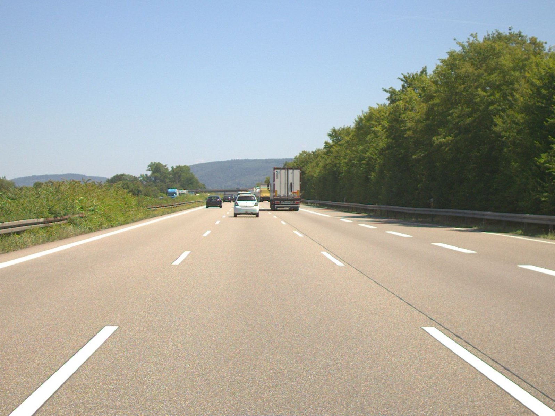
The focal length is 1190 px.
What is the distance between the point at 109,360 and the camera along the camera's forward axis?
10.8m

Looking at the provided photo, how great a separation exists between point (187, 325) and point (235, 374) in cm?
387

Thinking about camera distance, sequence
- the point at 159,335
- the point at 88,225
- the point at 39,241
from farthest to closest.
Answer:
the point at 88,225
the point at 39,241
the point at 159,335

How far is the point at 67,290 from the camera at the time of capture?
61.0 ft

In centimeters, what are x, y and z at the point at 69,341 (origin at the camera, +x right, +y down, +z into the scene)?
(-214, 136, 1218)

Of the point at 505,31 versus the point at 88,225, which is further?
the point at 505,31

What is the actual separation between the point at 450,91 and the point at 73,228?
1144 inches

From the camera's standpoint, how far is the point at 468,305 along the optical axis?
53.9ft

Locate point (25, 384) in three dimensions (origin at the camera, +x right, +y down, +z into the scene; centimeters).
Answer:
(-200, 140, 942)

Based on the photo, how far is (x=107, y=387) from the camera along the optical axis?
9.40 meters

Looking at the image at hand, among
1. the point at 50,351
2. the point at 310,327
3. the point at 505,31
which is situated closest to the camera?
the point at 50,351

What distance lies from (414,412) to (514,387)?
1.45 metres

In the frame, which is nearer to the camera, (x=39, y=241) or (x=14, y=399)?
(x=14, y=399)

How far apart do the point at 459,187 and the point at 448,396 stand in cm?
6018

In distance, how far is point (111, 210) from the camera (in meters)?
52.1

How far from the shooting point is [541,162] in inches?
1955

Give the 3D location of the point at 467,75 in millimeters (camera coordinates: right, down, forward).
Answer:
(10035, -6975, 62812)

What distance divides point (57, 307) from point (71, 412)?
786 centimetres

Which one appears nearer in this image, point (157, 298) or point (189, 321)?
point (189, 321)

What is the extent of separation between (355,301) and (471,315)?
234 cm

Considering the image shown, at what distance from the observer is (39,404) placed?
8.57 meters

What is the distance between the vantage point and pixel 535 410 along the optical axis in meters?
8.48

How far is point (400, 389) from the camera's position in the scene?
9405 millimetres
